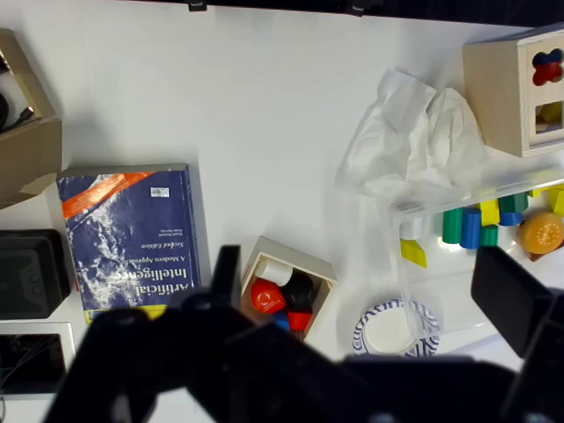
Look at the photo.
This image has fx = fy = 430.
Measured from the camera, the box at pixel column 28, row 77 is 58.7 centimeters away.
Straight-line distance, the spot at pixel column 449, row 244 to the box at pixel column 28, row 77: 68.8 centimeters.
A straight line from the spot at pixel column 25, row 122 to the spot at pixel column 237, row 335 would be 64.1 centimeters long.
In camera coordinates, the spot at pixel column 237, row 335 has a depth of 9.6 centimeters.
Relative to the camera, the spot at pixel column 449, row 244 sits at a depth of 72.9 centimeters.
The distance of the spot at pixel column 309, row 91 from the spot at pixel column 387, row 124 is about 12.8 centimeters.
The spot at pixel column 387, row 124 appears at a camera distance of 65.1 centimeters.
